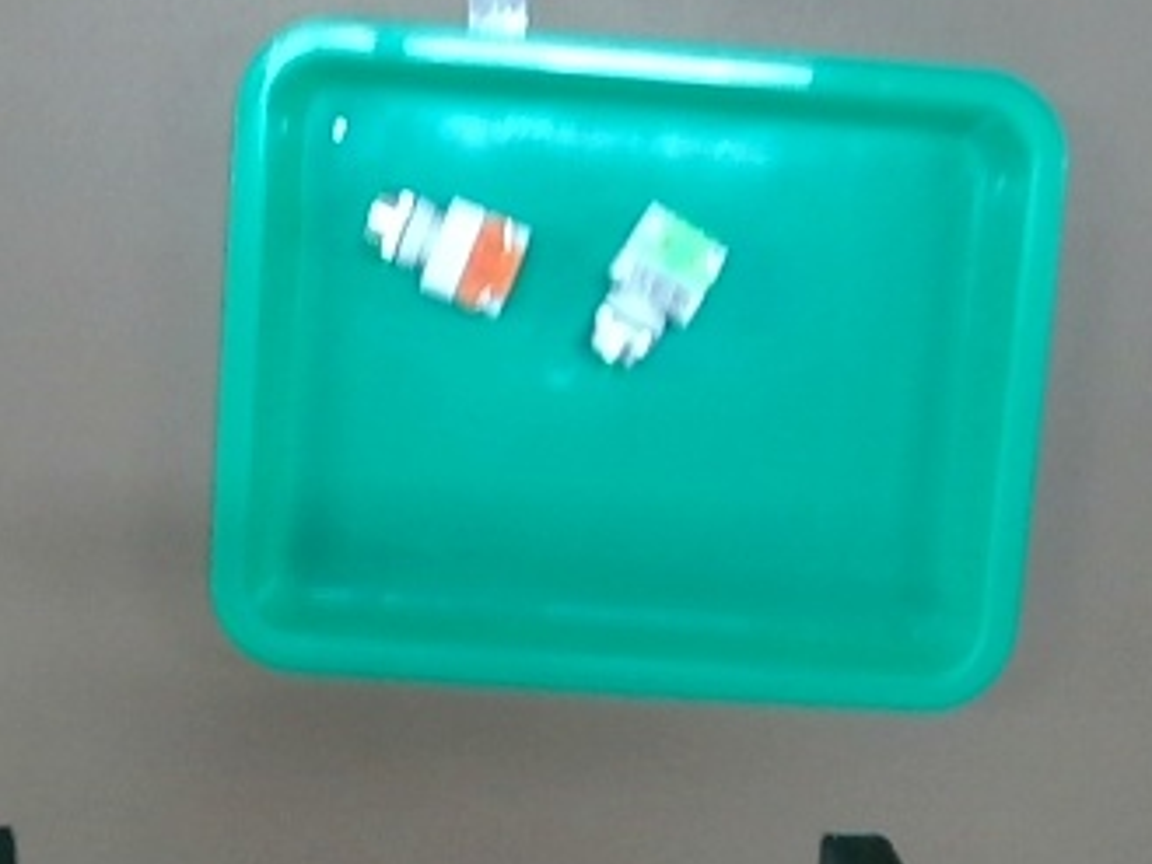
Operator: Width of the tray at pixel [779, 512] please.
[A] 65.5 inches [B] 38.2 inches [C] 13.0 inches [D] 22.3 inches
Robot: C
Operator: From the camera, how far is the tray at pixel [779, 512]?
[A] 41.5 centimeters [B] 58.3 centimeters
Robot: B
